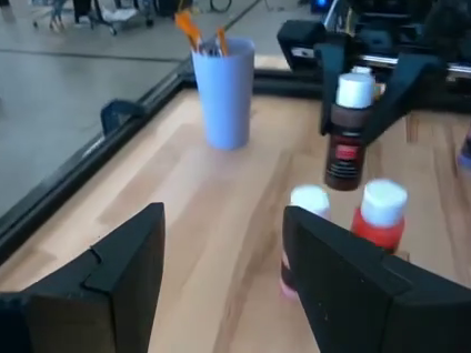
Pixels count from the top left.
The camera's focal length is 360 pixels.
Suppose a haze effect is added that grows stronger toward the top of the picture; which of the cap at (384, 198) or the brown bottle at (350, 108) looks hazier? the brown bottle
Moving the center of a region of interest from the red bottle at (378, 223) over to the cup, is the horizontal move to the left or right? left
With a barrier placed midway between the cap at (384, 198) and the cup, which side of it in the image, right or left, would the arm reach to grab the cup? left
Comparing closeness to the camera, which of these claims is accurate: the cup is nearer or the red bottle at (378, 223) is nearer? the red bottle is nearer
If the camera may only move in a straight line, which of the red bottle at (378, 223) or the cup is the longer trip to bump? the cup
